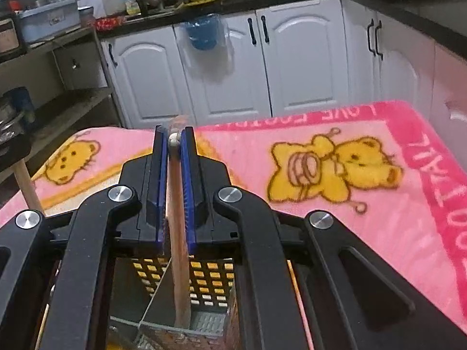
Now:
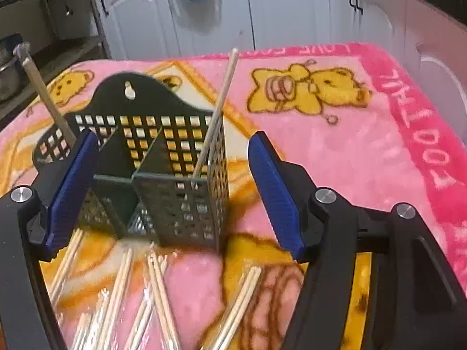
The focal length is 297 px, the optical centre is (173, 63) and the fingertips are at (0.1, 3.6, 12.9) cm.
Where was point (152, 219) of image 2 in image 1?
[162, 347]
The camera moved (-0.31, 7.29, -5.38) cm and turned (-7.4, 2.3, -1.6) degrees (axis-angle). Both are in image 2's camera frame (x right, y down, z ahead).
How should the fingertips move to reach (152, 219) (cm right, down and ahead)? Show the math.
Match in image 1: (162, 347)
Lens distortion: too large to triangulate
Depth: about 24.4 cm
Right of the camera: about -1.9 cm
Down from the camera: about 14.3 cm
Offset = (right, down, depth) - fingertips = (-1.9, 14.3, 24.4) - (0.1, 3.6, 12.9) = (-2.0, 10.7, 11.5) cm
Would the fingertips close on that exact spot? no
